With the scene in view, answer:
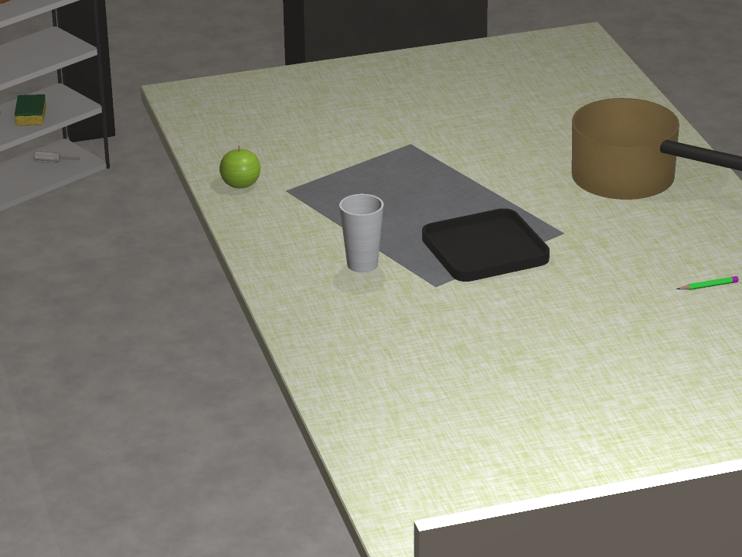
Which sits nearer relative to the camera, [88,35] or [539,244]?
[539,244]

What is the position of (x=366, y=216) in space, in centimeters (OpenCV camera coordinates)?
(-0.6, -9.1, 350.2)

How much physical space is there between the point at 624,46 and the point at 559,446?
260.5 cm

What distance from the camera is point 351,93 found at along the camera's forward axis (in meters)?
4.075

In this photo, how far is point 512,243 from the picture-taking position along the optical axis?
362.3cm

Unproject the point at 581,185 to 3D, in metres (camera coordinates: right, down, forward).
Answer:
(0.335, -0.148, 3.774)

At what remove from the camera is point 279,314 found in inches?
136.28

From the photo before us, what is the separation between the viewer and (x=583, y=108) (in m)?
3.811

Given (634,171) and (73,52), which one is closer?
(634,171)

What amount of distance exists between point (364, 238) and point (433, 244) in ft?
0.413

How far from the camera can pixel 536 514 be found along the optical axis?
268.9 centimetres

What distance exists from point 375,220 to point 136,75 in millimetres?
2121

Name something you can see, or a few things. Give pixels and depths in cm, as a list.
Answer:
- tray (485, 244): 362.0 cm
- cup (362, 230): 351.6 cm

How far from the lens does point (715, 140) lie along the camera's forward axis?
5.209 meters

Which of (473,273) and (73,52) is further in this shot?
(73,52)

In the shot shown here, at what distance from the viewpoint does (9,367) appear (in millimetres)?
4458

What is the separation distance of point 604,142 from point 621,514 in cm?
124.8

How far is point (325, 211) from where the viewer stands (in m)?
3.721
